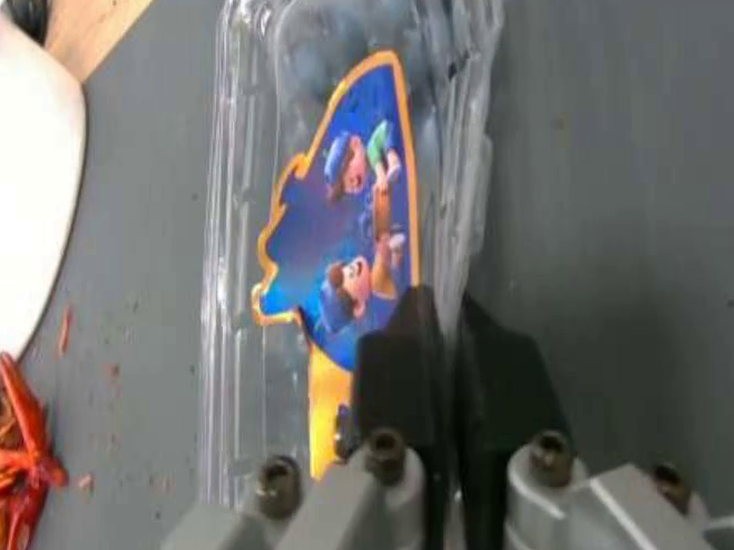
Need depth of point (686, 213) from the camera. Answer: Roughly 4.5in
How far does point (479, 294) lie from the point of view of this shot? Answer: Roughly 5.7in
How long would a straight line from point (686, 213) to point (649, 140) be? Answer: Roughly 0.6in
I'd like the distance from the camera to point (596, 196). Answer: Roughly 5.1in
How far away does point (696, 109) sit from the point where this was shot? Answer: Roughly 4.6in
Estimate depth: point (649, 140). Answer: Roughly 4.8in
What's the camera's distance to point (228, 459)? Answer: Roughly 8.0in
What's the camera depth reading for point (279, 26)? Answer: Roughly 8.6in
